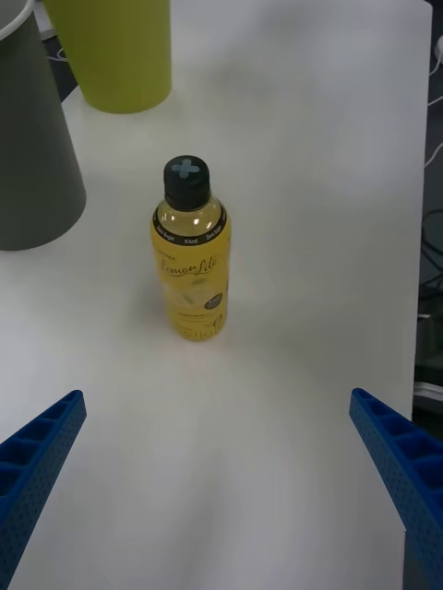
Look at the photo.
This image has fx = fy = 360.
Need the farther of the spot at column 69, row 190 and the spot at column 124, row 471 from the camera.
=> The spot at column 69, row 190 lies farther out.
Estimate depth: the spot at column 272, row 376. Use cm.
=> It's about 37.7 centimeters away.
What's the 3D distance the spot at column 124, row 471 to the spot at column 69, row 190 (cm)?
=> 33.1 centimeters or so.
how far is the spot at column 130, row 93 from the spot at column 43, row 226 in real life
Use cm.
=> It comes to 28.5 centimeters.
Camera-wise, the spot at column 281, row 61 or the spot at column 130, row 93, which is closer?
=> The spot at column 130, row 93 is closer to the camera.
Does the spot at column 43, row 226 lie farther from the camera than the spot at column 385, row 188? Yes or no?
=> No.
